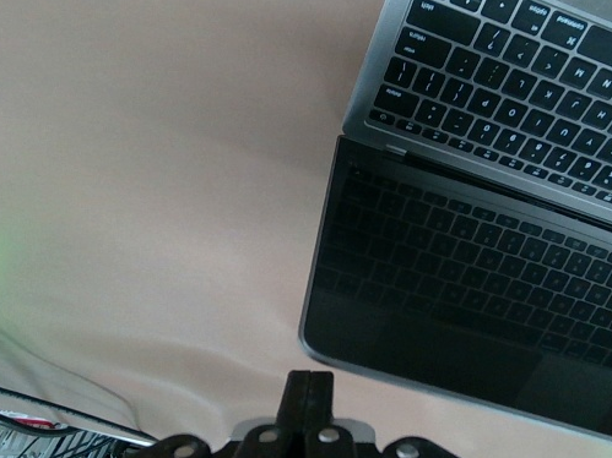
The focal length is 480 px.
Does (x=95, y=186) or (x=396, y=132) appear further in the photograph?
(x=95, y=186)

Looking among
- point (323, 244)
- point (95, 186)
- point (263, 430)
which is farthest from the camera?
point (95, 186)

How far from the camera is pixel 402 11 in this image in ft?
0.871

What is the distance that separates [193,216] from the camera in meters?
0.389

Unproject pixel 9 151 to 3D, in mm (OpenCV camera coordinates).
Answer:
(-228, -60, 378)

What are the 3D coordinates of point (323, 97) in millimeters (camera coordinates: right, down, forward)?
(12, -87, 311)

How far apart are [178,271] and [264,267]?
0.079 meters

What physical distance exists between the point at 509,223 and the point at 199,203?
0.230 m

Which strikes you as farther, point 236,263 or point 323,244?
point 236,263

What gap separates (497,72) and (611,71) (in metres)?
0.066

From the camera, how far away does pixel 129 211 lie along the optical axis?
39.7 centimetres

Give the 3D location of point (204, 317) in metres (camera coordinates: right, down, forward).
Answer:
(-0.096, 0.085, 0.463)

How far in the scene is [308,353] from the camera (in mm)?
147

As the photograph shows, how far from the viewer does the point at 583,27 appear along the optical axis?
0.253 metres

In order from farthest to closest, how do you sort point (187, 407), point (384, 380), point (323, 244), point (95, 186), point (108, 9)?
point (187, 407)
point (95, 186)
point (108, 9)
point (323, 244)
point (384, 380)

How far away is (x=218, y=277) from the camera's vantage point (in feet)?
1.399

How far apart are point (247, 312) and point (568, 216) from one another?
28.5 centimetres

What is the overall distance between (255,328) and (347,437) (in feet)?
1.150

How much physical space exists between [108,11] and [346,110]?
160mm

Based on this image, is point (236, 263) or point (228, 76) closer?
point (228, 76)

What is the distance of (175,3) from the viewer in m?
0.289

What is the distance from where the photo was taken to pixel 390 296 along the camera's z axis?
183 millimetres

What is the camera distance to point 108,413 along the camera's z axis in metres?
0.599
